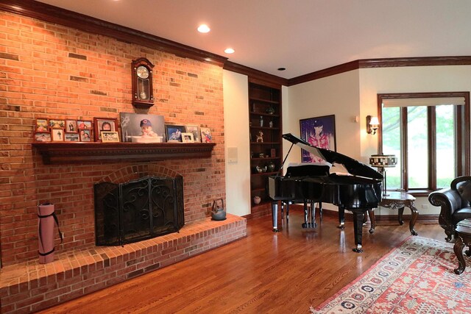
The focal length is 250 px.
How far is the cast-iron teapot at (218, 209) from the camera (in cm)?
405.9
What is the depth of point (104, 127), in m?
3.039
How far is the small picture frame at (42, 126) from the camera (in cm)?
264.5
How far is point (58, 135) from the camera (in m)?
2.719
